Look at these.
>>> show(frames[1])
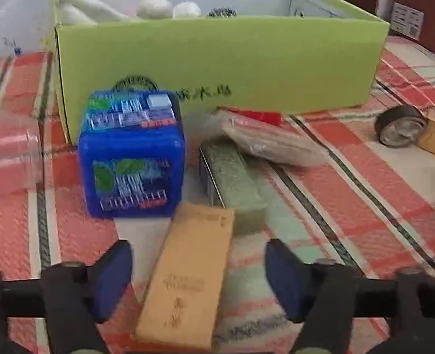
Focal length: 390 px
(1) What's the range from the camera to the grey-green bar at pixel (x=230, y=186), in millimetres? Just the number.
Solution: 207
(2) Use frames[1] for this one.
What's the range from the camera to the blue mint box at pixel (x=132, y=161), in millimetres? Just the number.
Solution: 185
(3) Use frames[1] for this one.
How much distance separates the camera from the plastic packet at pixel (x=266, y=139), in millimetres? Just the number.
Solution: 221
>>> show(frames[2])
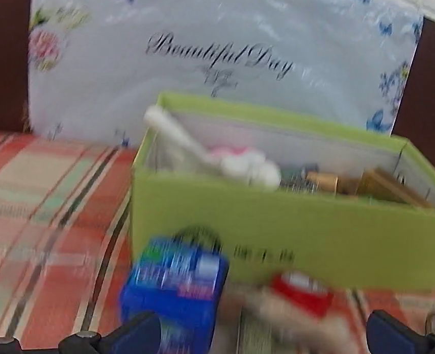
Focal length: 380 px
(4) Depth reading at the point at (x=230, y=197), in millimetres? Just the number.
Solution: 241
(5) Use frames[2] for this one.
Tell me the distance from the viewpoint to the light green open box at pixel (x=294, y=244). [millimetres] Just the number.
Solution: 263
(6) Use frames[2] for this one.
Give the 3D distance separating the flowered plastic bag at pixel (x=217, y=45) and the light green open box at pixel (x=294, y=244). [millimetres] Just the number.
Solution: 263
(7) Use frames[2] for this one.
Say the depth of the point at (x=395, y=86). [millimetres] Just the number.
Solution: 439
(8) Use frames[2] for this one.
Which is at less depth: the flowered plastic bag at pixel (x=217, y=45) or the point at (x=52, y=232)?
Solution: point at (x=52, y=232)
